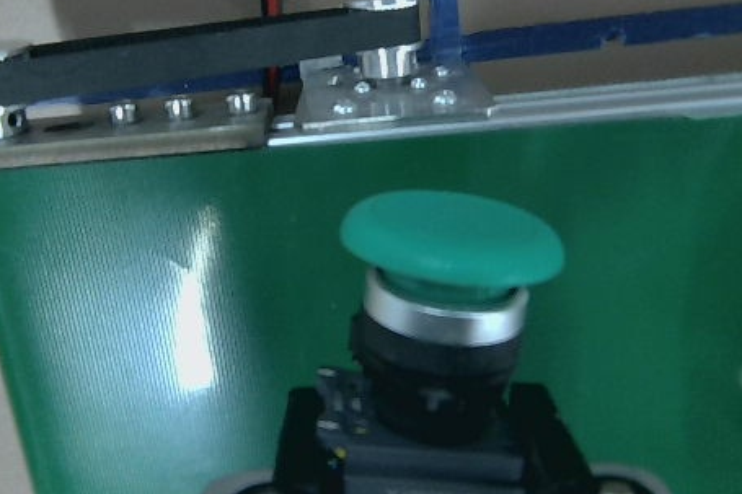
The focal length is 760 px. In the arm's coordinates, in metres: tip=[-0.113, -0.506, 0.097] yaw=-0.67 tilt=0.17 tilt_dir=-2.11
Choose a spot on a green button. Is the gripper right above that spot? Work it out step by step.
Green button: at (447, 247)
Spot straight below the gripper: (415, 430)
Offset right in the picture ≈ 0.003 m
Offset up in the picture ≈ 0.051 m
Picture right, in the arm's axes = (cos(yaw), sin(yaw)) = (cos(-0.67), sin(-0.67)) = (0.784, -0.621)
Picture up, in the arm's axes = (-sin(yaw), cos(yaw)) = (0.621, 0.784)
Move = offset right × picture right + offset up × picture up = 0.003 × (0.784, -0.621) + 0.051 × (0.621, 0.784) = (0.034, 0.038) m
Target = tip + move = (-0.113, -0.506) + (0.034, 0.038) = (-0.079, -0.468) m
Length of the move = √(0.034² + 0.038²) = 0.051 m
Lined up (within 0.02 m)? 0.051 ≥ 0.02, so no
